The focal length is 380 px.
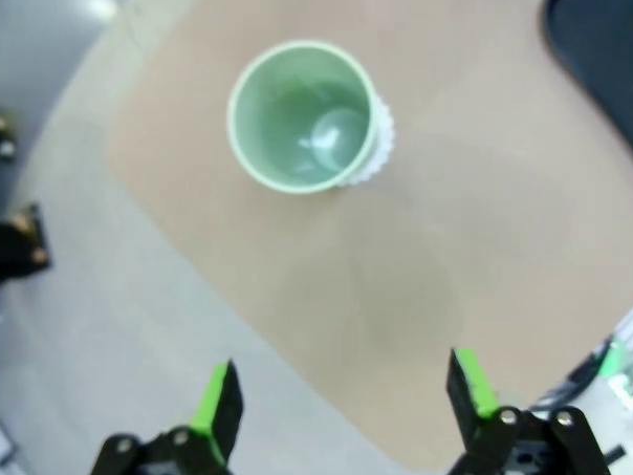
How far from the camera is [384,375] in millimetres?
395

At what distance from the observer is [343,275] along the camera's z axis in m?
0.385

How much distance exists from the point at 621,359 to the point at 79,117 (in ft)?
6.223

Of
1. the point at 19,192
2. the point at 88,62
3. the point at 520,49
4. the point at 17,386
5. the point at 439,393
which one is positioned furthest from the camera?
the point at 17,386

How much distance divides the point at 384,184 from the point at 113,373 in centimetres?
166.0

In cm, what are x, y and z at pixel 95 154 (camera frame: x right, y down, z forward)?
(-90.9, -34.9, 136.2)

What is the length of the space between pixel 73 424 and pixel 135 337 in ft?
3.074

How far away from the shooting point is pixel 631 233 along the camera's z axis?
309 millimetres

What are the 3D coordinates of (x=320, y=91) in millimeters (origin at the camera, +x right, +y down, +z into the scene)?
(3, -119, 294)

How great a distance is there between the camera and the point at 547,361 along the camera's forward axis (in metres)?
0.353

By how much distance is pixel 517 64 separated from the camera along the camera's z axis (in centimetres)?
31.1

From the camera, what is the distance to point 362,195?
14.46 inches

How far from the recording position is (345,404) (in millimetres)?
411

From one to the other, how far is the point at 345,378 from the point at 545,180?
0.300 meters

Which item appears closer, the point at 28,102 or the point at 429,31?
the point at 429,31

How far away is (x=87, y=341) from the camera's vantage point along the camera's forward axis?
1.507m

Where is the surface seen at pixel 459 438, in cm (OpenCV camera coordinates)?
(17.3, 24.1, 39.0)

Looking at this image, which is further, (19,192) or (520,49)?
(19,192)

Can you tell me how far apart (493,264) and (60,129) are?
1757mm

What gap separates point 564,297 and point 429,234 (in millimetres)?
167

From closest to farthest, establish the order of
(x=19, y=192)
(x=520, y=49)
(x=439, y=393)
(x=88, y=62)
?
(x=520, y=49), (x=439, y=393), (x=88, y=62), (x=19, y=192)

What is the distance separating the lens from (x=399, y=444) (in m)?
0.406

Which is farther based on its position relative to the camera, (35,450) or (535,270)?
(35,450)
